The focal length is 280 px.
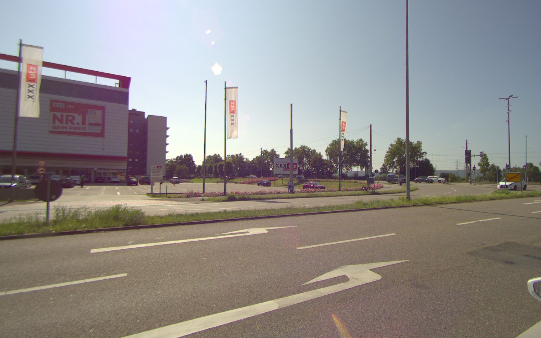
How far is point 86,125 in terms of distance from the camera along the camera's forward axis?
71433 millimetres

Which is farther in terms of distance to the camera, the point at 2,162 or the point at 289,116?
the point at 2,162

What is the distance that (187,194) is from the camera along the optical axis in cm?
2607

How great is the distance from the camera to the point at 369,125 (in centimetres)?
5847

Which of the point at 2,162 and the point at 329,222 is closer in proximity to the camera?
the point at 329,222

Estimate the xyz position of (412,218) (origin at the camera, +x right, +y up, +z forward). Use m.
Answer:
(4.64, -1.52, 9.17)

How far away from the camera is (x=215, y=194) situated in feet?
76.9

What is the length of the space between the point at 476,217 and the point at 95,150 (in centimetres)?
8262

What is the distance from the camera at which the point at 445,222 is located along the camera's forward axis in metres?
8.62

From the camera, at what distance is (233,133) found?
28.5m

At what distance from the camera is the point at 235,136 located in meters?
28.5

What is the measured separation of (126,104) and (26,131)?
74.7 ft

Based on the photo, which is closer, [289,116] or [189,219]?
[189,219]

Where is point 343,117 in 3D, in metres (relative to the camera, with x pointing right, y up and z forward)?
(9.34, 6.88, 36.81)

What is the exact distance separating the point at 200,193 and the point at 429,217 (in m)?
21.4

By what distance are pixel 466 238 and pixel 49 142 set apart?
8534 centimetres

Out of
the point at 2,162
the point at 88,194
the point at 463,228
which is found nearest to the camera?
the point at 463,228

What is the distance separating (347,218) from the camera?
9086mm

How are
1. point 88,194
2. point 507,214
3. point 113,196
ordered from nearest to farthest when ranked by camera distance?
point 507,214
point 113,196
point 88,194

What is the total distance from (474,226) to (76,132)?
8421cm

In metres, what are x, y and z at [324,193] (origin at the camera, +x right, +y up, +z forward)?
(5.21, -2.17, 28.01)

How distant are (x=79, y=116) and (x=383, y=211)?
268ft

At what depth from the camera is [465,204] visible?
13.4 meters
